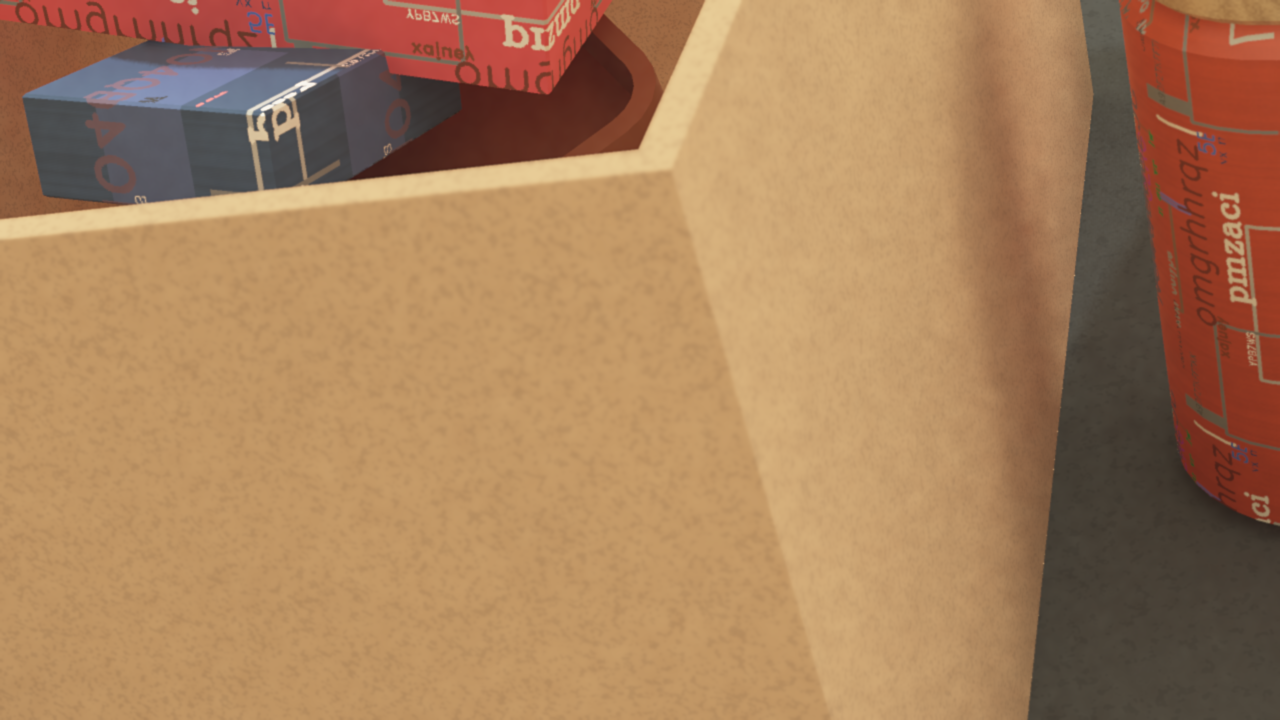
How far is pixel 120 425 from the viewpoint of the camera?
26.9 centimetres

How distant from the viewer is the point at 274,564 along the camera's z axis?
0.279m

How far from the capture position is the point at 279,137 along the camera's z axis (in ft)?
1.506

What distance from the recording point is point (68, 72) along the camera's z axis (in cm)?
59.9

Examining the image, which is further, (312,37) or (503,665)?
(312,37)

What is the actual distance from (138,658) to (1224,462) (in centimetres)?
26.6

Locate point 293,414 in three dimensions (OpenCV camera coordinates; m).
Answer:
(-0.047, 0.007, 0.259)

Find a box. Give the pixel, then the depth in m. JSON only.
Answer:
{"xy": [224, 121], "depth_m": 0.458}

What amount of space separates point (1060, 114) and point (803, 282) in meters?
0.310

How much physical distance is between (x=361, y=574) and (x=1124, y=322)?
32.1 cm

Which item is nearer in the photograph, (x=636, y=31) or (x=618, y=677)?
(x=618, y=677)

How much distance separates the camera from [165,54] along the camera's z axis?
1.665ft

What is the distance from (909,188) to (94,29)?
26.9cm

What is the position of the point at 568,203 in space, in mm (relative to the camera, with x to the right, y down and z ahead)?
(-8, -19, 227)

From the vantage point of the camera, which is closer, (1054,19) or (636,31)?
(1054,19)

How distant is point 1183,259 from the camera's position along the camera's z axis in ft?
1.400

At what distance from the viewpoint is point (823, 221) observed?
286mm

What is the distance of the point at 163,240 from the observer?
0.806 feet
